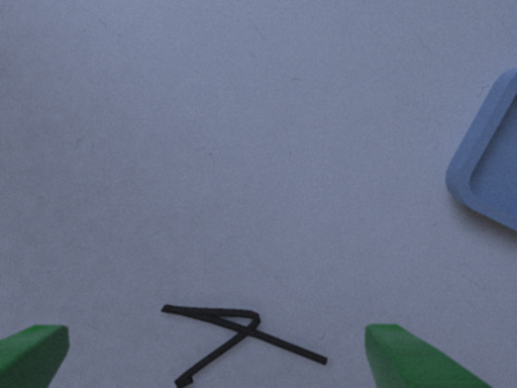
Query: What advance is still needed to bring the fingertips level with point (85, 132), in mm? Format: JSON
Result: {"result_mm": 211}
Query: distance left right from fingers to point (85, 132), in mm? Format: JSON Use signs: + is left.
Result: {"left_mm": 99}
Query: Say how far the tool tip is from point (82, 358). Measure in mm. Format: JSON
Result: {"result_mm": 265}
Query: Is point (458, 208) inside 300 millimeters of the manipulator's finger tips? Format: JSON
Result: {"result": true}
